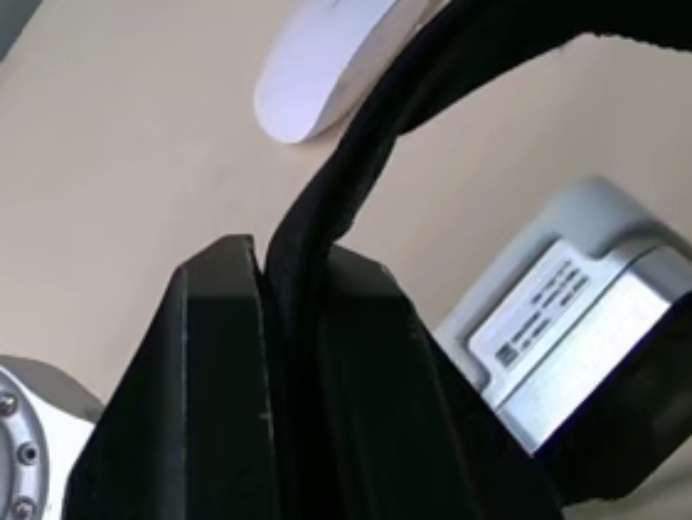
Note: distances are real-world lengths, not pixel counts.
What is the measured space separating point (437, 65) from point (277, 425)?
0.108 feet

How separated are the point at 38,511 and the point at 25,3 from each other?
23.08 inches

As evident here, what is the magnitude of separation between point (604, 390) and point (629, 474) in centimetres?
2.8

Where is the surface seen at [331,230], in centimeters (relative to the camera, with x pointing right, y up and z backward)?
(-0.1, 0.2, -8.1)

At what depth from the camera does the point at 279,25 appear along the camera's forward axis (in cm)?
43.9

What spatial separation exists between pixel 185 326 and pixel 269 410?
1.0 cm

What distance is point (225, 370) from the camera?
0.228 ft

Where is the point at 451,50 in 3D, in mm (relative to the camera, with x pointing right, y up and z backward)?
(8, 17, -81)

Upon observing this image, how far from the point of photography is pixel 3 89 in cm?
64.5

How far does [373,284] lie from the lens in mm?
81

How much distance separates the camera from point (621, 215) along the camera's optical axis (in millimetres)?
159

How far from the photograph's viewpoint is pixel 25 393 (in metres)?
0.211

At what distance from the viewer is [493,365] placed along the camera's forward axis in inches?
6.33

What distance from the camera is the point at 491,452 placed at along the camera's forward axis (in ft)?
0.232

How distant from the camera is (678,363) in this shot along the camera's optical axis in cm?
15.9

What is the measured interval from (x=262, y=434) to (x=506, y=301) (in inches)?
4.03

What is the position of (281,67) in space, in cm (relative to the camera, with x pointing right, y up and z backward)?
(-2.8, 8.1, -40.8)
